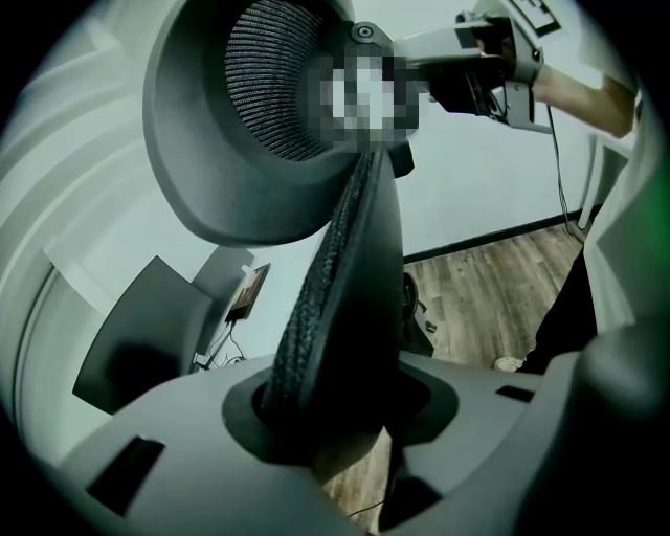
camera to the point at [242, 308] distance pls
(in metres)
Depth: 0.61 m.
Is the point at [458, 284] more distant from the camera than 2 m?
No
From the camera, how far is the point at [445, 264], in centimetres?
99 cm, roughly.
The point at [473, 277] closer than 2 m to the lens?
Yes
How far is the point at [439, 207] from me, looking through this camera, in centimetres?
The camera is 84 cm from the point at [439, 207].
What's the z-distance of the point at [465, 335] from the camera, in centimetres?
The point at [465, 335] sits about 69 cm away.
